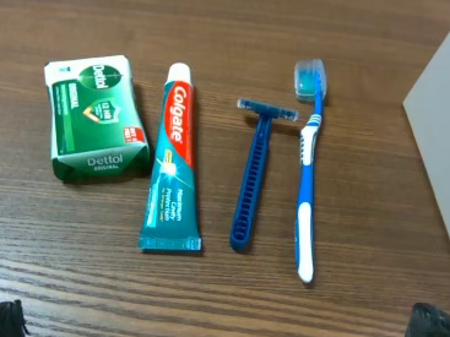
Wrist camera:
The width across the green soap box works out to 5.1 cm.
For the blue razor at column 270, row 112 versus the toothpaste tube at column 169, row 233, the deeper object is the blue razor.
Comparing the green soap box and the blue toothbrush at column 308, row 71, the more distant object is the blue toothbrush.
